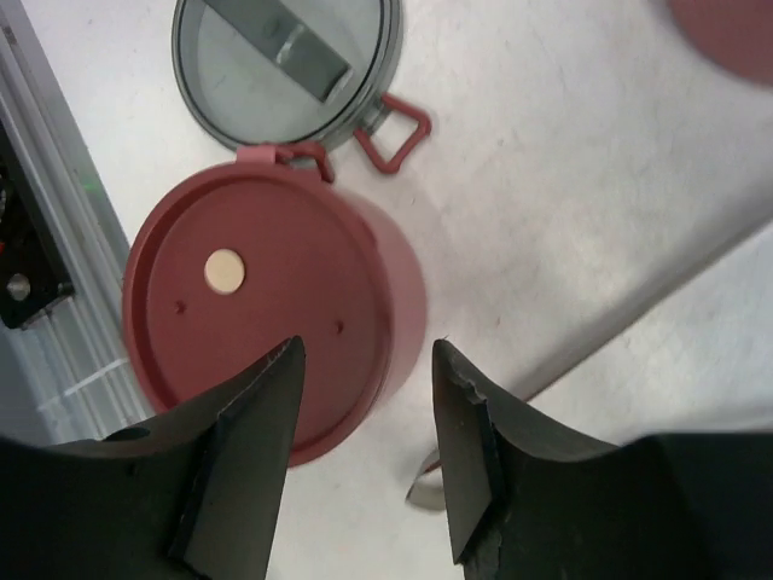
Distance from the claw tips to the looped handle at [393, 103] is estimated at 161 millimetres.
